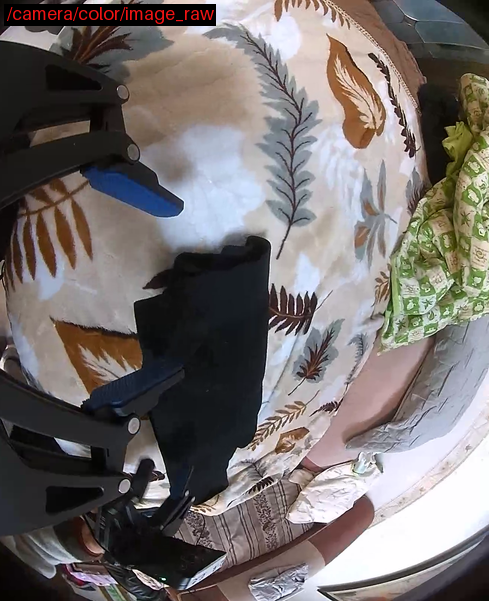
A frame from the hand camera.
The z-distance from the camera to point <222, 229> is 18.0 centimetres.
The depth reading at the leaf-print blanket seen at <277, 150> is 16.8 centimetres.
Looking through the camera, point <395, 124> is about 23.3 centimetres away.
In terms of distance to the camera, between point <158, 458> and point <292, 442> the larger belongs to point <292, 442>.
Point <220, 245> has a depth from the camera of 18.5 centimetres.
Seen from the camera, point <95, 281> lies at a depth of 14.5 centimetres.
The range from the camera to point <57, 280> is 13.1 centimetres.
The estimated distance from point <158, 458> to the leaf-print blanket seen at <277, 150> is 42.8 centimetres.
